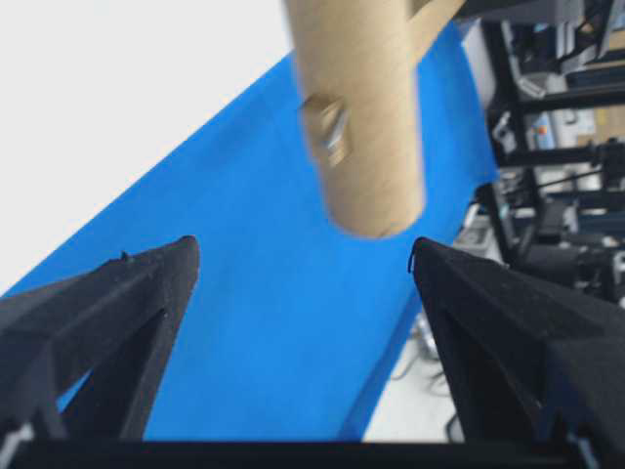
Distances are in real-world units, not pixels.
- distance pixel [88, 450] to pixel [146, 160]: 11 in
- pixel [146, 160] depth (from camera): 14 in
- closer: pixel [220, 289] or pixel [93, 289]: Pixel [93, 289]
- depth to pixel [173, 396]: 15 in
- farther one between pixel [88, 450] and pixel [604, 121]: Pixel [604, 121]
